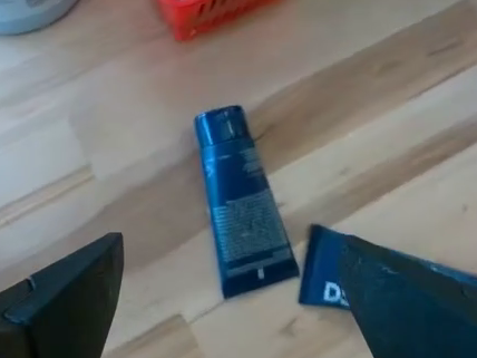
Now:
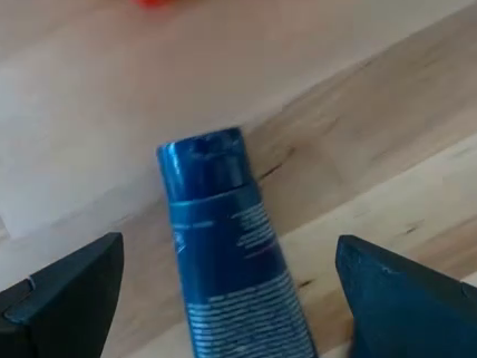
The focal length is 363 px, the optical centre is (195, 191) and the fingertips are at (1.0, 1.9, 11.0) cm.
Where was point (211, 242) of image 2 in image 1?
[227, 168]
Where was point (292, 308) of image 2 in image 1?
[274, 211]
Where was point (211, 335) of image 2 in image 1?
[226, 226]
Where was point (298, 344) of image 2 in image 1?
[277, 233]
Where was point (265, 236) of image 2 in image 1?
[258, 166]
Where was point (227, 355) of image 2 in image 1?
[237, 239]
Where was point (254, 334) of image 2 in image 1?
[252, 225]
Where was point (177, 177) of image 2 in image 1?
[206, 132]
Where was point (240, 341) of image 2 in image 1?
[243, 230]
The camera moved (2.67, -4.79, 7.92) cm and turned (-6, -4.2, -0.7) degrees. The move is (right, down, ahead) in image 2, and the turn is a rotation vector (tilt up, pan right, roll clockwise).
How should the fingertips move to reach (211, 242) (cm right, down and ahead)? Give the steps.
Match in image 1: (227, 168)
Lens distortion: small
Corrected for the turn = (227, 168) rotated by (6, 4.2, 0.7) degrees = (255, 130)
Parallax in y = 130 - 242 = -112 px
Pixels from centre = 130 - 191 = -61 px
Depth = (focal length · move down - pixels from centre · move ahead) / parallax = (363 · (-4.79) - (-61) · 7.92) / (-112) = (-1738.77 - (-483.12)) / (-112) = -1255.65 / (-112) = 11.2 cm
Right of the camera = (x - centre x) · depth / focal length = (211 - 195) · 11.2 / 363 = 0.5 cm
Down from the camera = (y - centre y) · depth / focal length = (242 - 191) · 11.2 / 363 = 1.6 cm
From the fingertips = (right, down, depth) - fingertips = (0.5, 1.6, 11.2) - (1.0, 1.9, 11.0) = (-0.5, -0.3, 0.2) cm
If I closed now, would that point be between the fingertips? yes
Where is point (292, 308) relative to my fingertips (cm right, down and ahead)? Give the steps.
Match in image 1: (274, 211)
Lens distortion: small
Corrected for the turn = (274, 211) rotated by (6, 4.2, 0.7) degrees = (302, 174)
Parallax in y = 174 - 308 = -134 px
Pixels from centre = 174 - 191 = -17 px
Depth = (focal length · move down - pixels from centre · move ahead) / parallax = (363 · (-4.79) - (-17) · 7.92) / (-134) = (-1738.77 - (-134.64)) / (-134) = -1604.13 / (-134) = 12.0 cm
Right of the camera = (x - centre x) · depth / focal length = (292 - 195) · 12.0 / 363 = 3.2 cm
Down from the camera = (y - centre y) · depth / focal length = (308 - 191) · 12.0 / 363 = 3.9 cm
From the fingertips = (right, down, depth) - fingertips = (3.2, 3.9, 12.0) - (1.0, 1.9, 11.0) = (2.2, 2.0, 1.0) cm
If I closed now, would that point be between the fingertips? no
